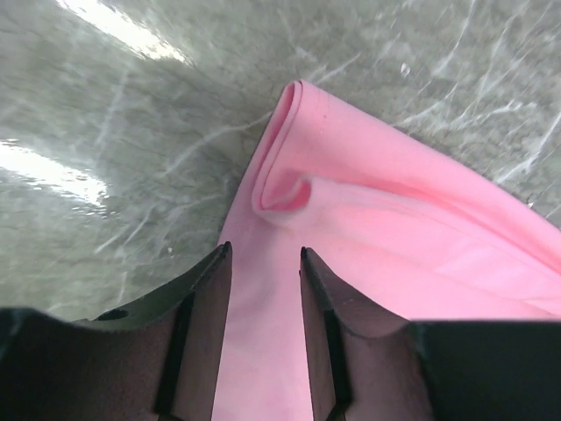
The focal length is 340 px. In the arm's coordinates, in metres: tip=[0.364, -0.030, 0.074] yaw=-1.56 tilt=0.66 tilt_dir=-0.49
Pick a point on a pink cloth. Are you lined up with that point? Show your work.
Pink cloth: pixel (415, 230)
Going straight down, the gripper lands at: (234, 213)
Offset right in the image ≈ 0.124 m
Offset up in the image ≈ -0.021 m
Image right, in the arm's axes = (cos(yaw), sin(yaw)) = (cos(-1.56), sin(-1.56)) = (0.011, -1.000)
Image up, in the arm's axes = (-sin(yaw), cos(yaw)) = (1.000, 0.011)
Move = offset right × image right + offset up × image up = 0.124 × (0.011, -1.000) + (-0.021) × (1.000, 0.011) = (-0.020, -0.124) m
Goal = tip + move = (0.364, -0.030) + (-0.020, -0.124) = (0.344, -0.154) m
Distance to move = √((-0.020)² + (-0.124)²) = 0.126 m
Lined up (within 0.02 m)? 0.126 ≥ 0.02, so no
